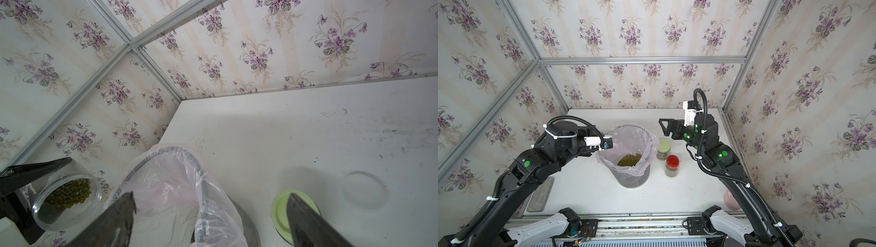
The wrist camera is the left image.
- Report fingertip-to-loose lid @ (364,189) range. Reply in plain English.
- About 42.1 cm straight-line.
